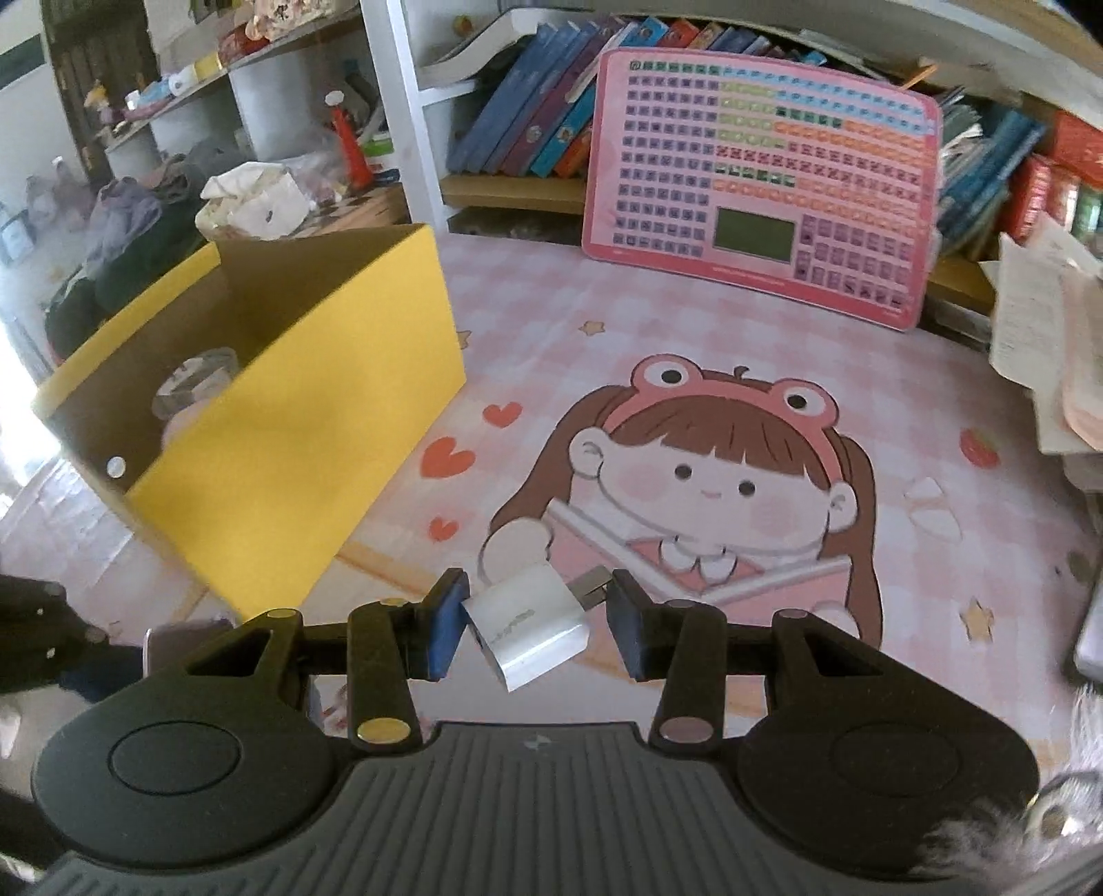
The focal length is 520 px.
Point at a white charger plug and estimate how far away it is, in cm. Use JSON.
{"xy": [527, 624], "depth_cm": 12.0}
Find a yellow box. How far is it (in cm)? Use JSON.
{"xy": [302, 428], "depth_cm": 22.4}
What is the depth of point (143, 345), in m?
0.315
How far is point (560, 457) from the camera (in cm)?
29.6
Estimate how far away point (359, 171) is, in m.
0.570
